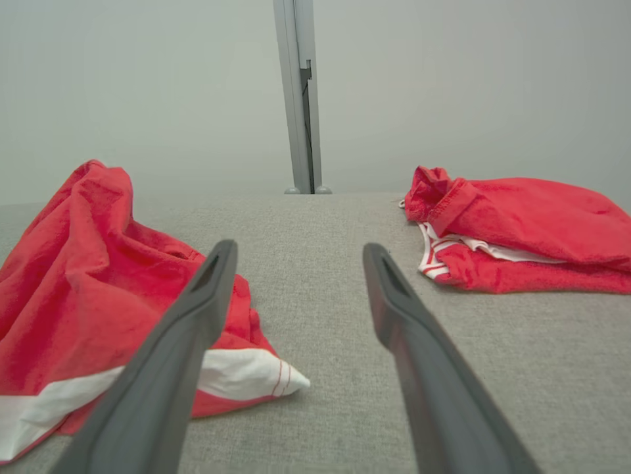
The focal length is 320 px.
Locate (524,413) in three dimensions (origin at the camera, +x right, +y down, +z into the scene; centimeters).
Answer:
(11.3, 9.5, 17.6)

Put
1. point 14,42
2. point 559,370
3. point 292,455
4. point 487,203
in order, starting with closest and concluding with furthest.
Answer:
1. point 292,455
2. point 559,370
3. point 487,203
4. point 14,42

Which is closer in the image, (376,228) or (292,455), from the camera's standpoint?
(292,455)

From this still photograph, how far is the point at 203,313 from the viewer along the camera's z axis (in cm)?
7.9

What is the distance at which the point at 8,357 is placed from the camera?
0.570ft

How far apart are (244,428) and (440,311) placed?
15.1cm

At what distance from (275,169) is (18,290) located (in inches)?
22.40

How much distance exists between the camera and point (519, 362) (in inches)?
7.93

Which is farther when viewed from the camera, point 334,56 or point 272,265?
point 334,56

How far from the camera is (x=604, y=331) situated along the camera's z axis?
8.60 inches

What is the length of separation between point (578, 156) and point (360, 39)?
1.590ft

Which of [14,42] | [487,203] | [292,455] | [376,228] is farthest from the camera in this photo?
[14,42]

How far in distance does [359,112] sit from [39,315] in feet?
1.990

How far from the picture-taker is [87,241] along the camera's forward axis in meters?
0.195

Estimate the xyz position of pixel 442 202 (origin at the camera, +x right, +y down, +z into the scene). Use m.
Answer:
(0.103, -0.029, 0.267)

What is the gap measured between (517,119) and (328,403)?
0.661 metres

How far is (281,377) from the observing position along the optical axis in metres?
0.166

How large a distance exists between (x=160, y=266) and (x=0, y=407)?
4.53 inches

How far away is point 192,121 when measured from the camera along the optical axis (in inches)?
27.04

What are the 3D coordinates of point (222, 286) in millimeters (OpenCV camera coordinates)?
(-25, 13, 87)

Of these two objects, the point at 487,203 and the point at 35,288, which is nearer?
the point at 35,288

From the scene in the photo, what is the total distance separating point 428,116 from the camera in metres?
0.638

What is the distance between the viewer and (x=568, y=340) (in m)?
0.214
